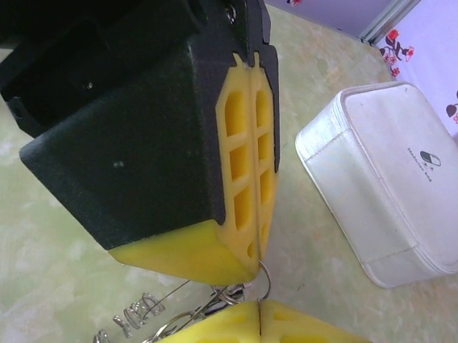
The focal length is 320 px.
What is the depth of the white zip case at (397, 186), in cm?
37.3
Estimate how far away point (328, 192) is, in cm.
41.5
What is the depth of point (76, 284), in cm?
25.3
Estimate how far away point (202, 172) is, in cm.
6.3
